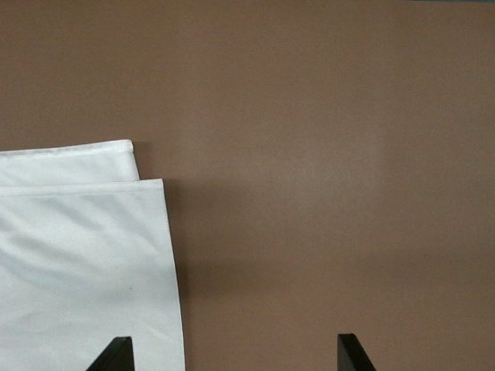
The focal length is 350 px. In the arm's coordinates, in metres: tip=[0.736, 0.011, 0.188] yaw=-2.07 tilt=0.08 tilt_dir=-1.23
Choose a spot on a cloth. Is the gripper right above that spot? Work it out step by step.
Cloth: pixel (73, 270)
Where the gripper would land: (236, 263)
Offset right in the picture ≈ -0.160 m
Offset up in the picture ≈ -0.002 m
Picture right, in the arm's axes = (cos(yaw), sin(yaw)) = (cos(-2.07), sin(-2.07)) = (-0.479, -0.878)
Picture up, in the arm's axes = (-sin(yaw), cos(yaw)) = (0.878, -0.479)
Move = offset right × picture right + offset up × picture up = -0.160 × (-0.479, -0.878) + (-0.002) × (0.878, -0.479) = (0.075, 0.141) m
New position = tip + move = (0.736, 0.011) + (0.075, 0.141) = (0.811, 0.152) m
Length of the move = √(0.075² + 0.141²) = 0.160 m
Lined up (within 0.02 m)? 0.160 ≥ 0.02, so no
